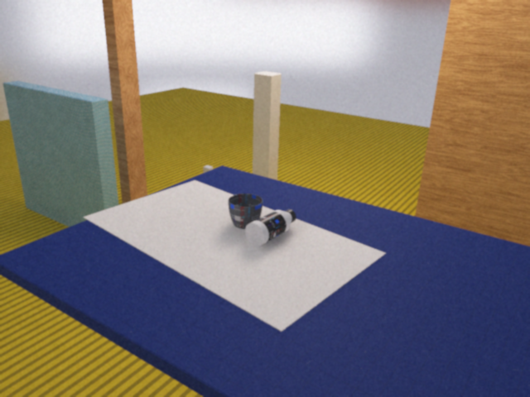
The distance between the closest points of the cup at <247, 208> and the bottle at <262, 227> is 0.020 m.
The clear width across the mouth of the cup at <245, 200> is 0.075 m.
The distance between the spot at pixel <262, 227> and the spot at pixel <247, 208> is 0.079 m.
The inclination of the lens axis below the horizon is 23 degrees.
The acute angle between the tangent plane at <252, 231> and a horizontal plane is 90 degrees.
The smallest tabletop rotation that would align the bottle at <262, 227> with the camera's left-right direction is 51 degrees.
